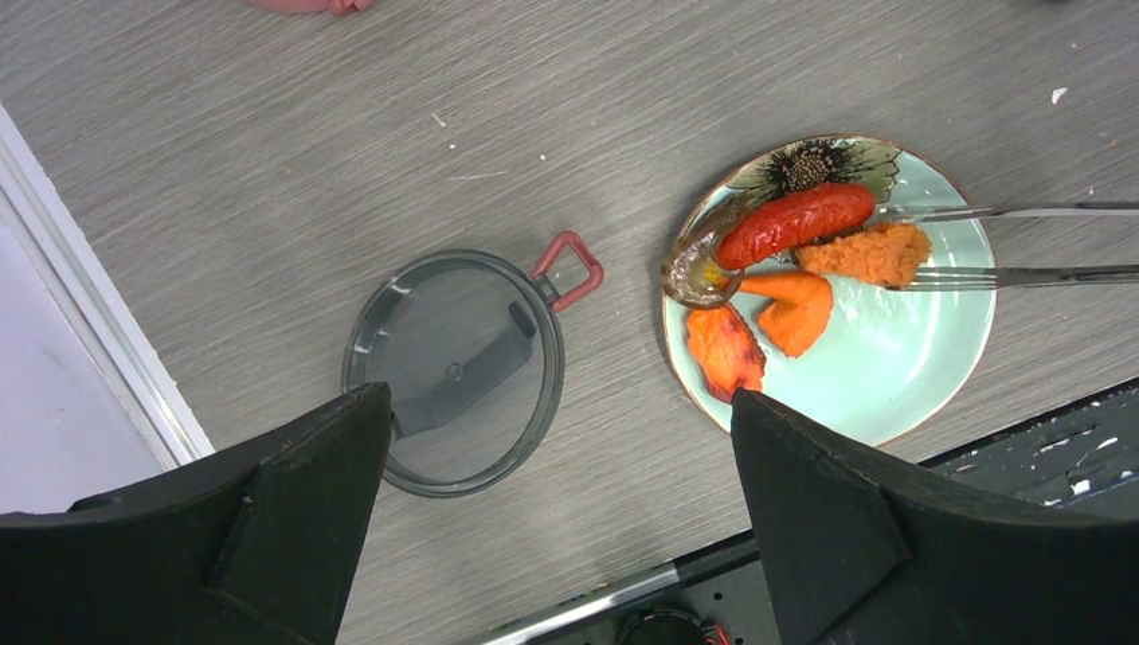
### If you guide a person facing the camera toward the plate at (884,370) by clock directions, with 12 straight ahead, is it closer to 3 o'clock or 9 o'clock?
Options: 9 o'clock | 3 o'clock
9 o'clock

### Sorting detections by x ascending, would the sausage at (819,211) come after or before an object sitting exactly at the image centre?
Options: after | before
after

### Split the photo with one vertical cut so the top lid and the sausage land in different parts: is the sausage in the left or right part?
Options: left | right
right

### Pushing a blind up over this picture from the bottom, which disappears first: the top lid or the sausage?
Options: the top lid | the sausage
the top lid

